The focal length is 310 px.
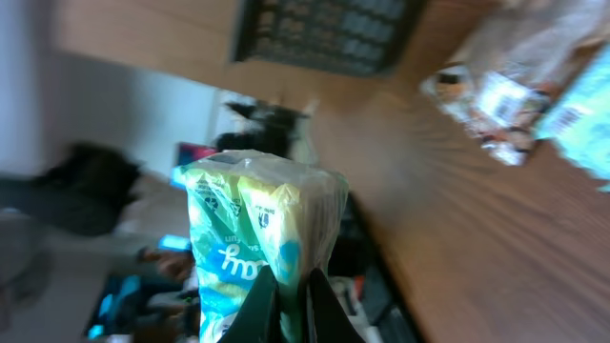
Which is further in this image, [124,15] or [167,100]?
[167,100]

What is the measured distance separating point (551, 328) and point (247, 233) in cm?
28.6

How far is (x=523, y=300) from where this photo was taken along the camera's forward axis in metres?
0.270

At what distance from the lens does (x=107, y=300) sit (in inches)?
158.14

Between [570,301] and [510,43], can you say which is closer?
[570,301]

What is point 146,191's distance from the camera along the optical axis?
34.8 cm

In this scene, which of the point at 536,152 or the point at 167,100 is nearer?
the point at 536,152

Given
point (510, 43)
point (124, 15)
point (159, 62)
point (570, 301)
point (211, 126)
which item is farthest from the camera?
point (211, 126)

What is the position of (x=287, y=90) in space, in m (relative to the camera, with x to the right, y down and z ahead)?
(-0.044, -0.237, 0.912)

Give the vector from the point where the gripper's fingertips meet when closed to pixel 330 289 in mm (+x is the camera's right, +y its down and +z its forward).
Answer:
(7, -5, -18)

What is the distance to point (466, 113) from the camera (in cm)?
34.1

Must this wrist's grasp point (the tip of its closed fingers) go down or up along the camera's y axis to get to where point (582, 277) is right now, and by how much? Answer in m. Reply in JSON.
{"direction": "down", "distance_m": 0.047}

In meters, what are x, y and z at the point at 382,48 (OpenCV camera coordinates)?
(0.133, -0.202, 0.508)

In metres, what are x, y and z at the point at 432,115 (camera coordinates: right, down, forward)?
(0.182, -0.076, 0.432)

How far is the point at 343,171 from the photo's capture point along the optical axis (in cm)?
66.5

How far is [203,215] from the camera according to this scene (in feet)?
0.326

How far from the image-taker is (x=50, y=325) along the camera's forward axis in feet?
12.125

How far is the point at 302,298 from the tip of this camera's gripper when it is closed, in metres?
0.013

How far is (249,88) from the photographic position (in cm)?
86.9

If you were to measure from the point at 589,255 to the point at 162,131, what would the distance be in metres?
3.895

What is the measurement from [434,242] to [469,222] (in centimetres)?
5.8

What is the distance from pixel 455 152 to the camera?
1.242 ft

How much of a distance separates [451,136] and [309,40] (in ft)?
0.835

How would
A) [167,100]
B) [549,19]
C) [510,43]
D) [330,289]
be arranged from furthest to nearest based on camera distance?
1. [167,100]
2. [510,43]
3. [549,19]
4. [330,289]

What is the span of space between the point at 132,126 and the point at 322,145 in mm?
3287

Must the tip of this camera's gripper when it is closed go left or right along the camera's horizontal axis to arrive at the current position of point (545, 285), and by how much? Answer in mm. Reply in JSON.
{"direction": "right", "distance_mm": 204}

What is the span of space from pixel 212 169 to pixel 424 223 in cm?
36.7
